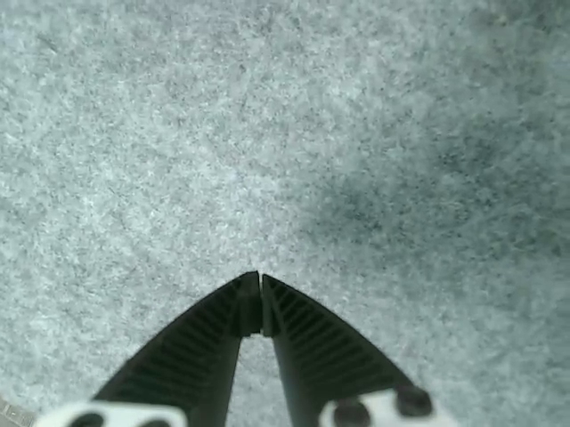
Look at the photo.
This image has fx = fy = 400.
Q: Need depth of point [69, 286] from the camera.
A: 17.5 cm
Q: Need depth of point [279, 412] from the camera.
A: 17.7 cm
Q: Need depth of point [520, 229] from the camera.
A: 14.7 cm
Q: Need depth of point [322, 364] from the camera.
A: 9.1 cm
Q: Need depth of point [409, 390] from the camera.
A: 7.9 cm
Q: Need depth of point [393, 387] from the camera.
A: 8.1 cm
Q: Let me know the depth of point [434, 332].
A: 16.0 cm
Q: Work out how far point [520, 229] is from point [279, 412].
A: 12.4 cm
